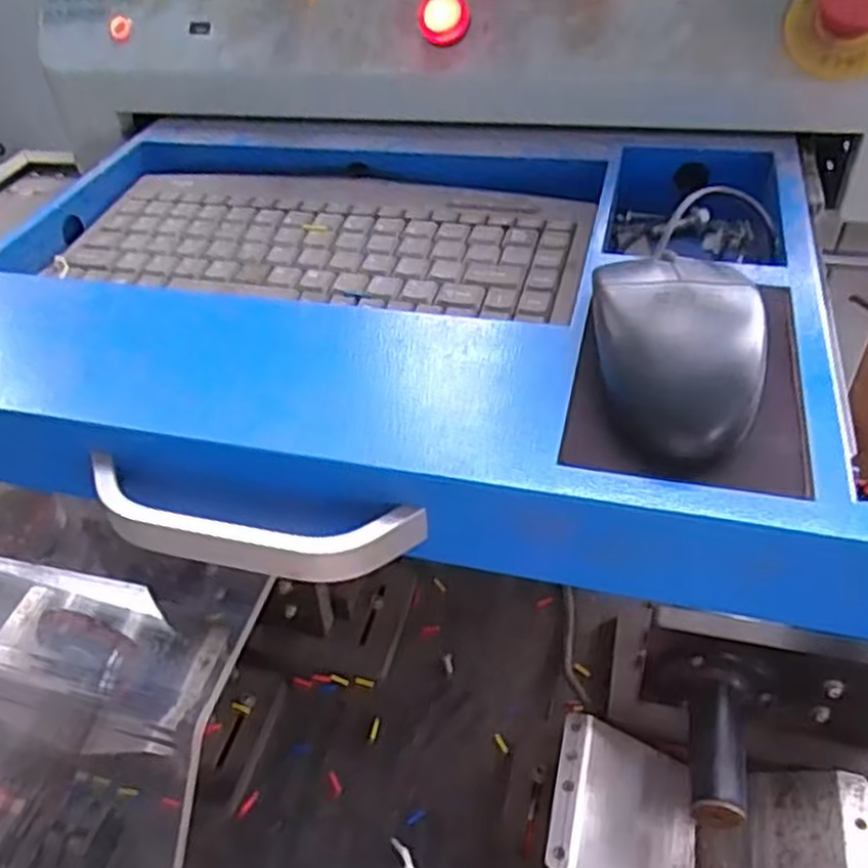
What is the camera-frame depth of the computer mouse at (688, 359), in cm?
28.8
